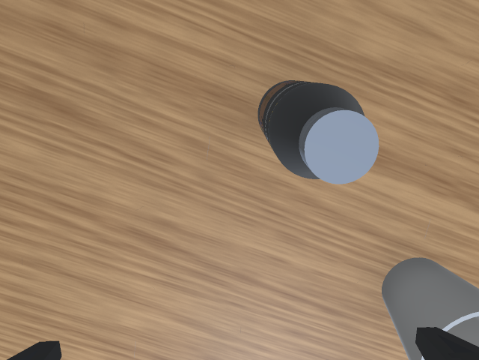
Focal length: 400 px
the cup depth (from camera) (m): 0.26
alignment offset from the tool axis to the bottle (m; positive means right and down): [0.03, -0.04]
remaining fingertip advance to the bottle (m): 0.07
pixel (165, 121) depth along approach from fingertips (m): 0.21
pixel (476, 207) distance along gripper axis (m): 0.21
